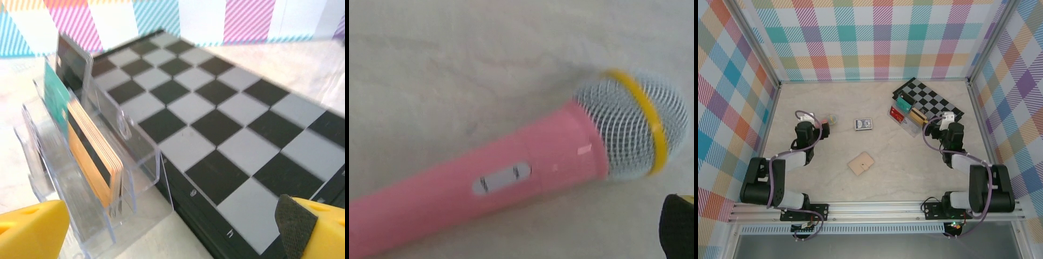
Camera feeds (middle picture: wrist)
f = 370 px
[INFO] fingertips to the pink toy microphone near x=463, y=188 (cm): 6.3
